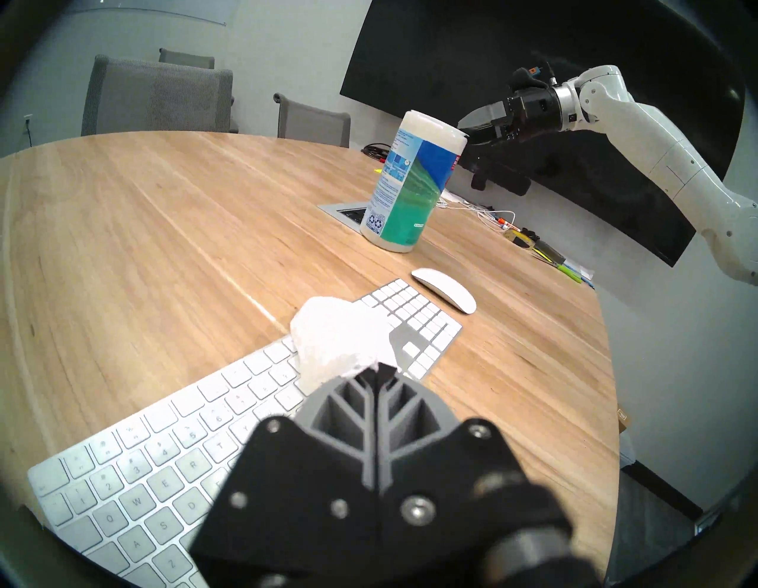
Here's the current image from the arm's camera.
In this picture, how far from the camera is the mouse?
About 440 mm.
How far from the camera would you say the keyboard is?
About 115 mm.
Any idea how wide the disinfecting wipe is?
About 101 mm.
